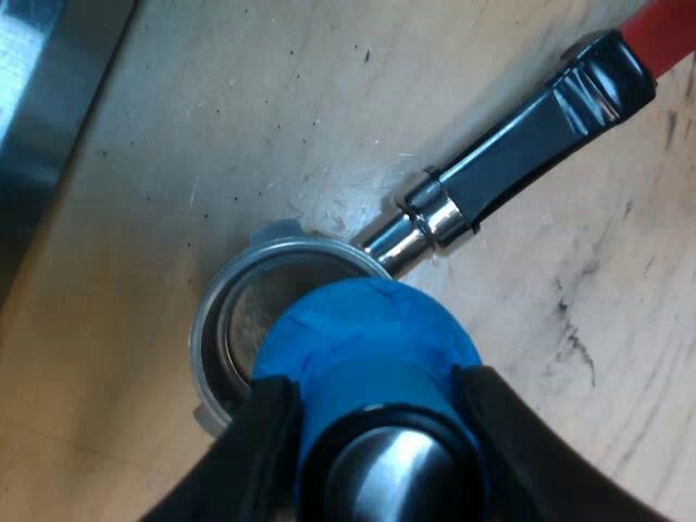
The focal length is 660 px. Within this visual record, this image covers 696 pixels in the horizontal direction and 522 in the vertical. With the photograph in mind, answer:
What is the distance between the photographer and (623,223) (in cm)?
22.8

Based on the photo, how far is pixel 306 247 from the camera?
0.561 ft

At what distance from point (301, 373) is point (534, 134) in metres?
0.113

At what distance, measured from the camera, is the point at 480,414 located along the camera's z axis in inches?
3.89

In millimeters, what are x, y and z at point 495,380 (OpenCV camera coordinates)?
(23, 17, 110)

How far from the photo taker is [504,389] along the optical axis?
0.105 meters

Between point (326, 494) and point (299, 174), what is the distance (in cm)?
14.1

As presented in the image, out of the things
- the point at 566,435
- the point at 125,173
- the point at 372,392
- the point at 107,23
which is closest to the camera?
the point at 372,392

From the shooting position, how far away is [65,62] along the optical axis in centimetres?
16.5

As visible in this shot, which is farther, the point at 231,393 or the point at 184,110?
the point at 184,110

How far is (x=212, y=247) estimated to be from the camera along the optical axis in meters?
0.209

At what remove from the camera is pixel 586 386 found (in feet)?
0.747

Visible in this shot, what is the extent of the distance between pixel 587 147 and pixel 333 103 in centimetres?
8.8

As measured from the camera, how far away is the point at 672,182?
0.753 ft

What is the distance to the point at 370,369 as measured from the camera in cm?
10.6

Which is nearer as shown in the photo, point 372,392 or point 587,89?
point 372,392

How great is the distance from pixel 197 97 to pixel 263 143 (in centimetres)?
2.4

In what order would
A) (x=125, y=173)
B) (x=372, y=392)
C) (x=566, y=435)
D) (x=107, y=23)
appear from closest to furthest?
(x=372, y=392), (x=107, y=23), (x=125, y=173), (x=566, y=435)

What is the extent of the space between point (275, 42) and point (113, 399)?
0.123 metres

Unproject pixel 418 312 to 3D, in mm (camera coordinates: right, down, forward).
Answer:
(13, 7, 135)

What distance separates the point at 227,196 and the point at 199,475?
138 mm

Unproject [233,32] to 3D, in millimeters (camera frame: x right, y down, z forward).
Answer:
(-39, -77, 209)

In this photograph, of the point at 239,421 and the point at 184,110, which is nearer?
the point at 239,421
